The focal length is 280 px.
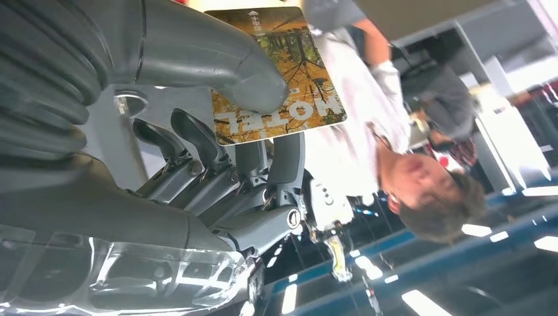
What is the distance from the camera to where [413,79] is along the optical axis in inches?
90.25

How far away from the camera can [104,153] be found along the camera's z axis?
1357 mm

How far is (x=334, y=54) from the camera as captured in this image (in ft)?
2.393

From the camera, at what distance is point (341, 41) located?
2.455 feet

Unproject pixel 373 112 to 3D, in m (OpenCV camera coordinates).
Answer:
(0.253, -0.132, 0.752)

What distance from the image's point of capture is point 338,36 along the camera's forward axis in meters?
0.752

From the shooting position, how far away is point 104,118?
1444mm

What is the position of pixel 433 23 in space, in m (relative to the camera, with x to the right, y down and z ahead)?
(0.157, -0.140, 0.284)

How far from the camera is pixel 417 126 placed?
287.9cm

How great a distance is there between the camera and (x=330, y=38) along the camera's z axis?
736 mm

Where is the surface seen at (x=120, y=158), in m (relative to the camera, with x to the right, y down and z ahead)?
(-0.816, -0.018, 1.454)

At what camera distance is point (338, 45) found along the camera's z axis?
0.735 m
